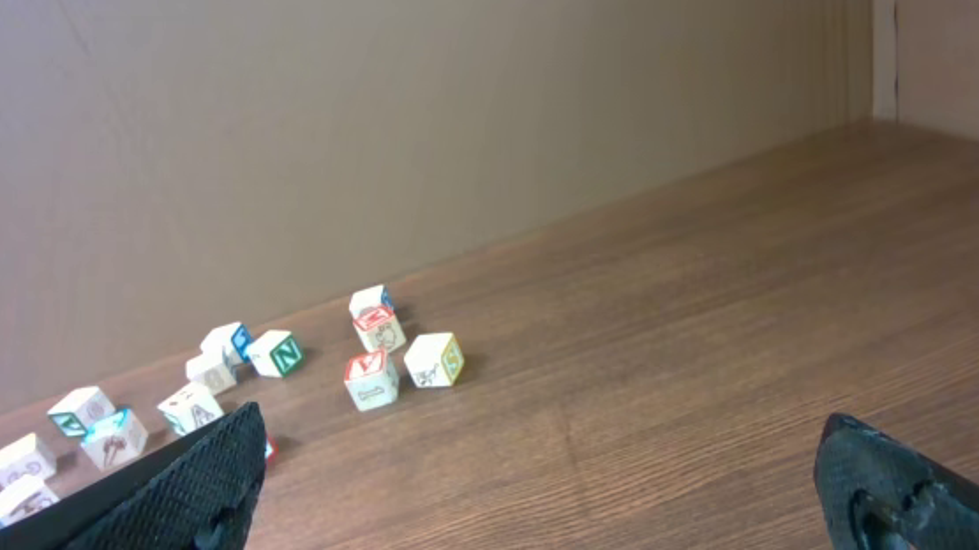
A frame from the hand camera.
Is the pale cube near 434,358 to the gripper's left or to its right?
left

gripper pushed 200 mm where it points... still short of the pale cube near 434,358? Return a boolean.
true

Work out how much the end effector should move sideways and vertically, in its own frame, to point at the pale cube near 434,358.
left by 81 mm and down by 190 mm

